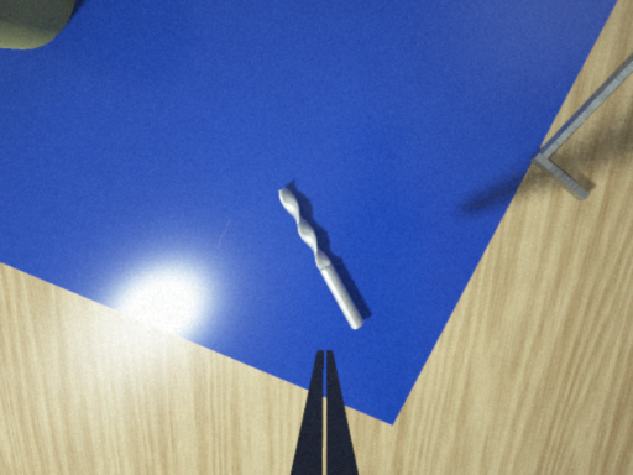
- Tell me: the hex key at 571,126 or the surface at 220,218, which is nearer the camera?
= hex key at 571,126
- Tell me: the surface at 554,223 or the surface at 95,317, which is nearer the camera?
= surface at 554,223
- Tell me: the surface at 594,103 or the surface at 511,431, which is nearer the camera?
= surface at 594,103
